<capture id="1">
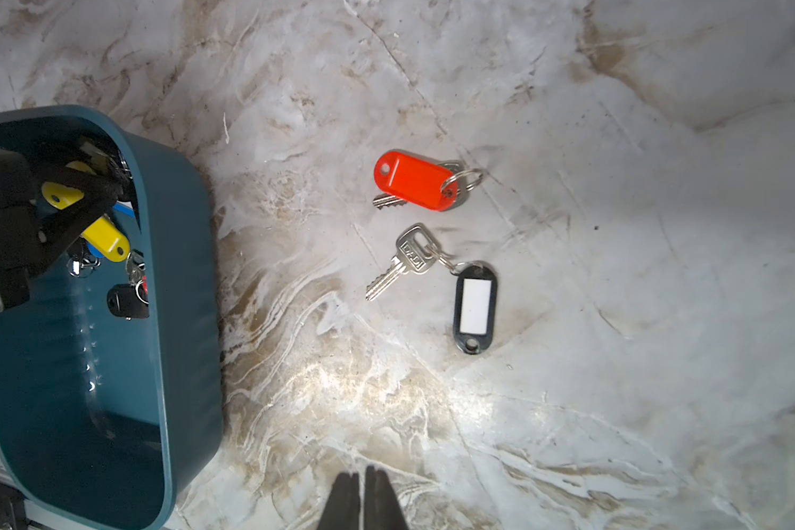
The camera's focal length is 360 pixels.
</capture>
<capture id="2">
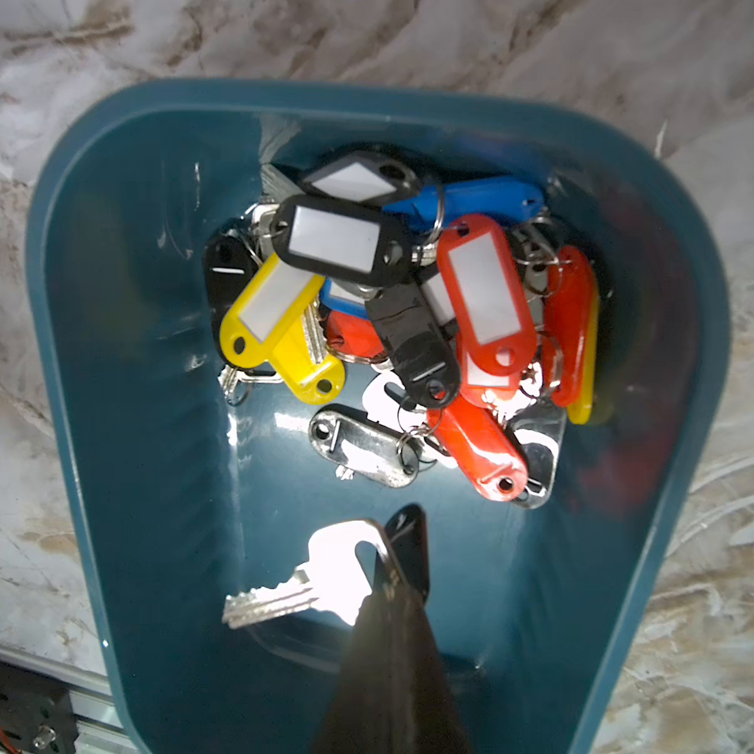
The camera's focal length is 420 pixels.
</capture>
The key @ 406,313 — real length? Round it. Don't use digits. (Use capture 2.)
four centimetres
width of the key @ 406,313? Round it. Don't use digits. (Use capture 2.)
two centimetres
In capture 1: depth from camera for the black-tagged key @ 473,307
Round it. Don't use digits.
twenty centimetres
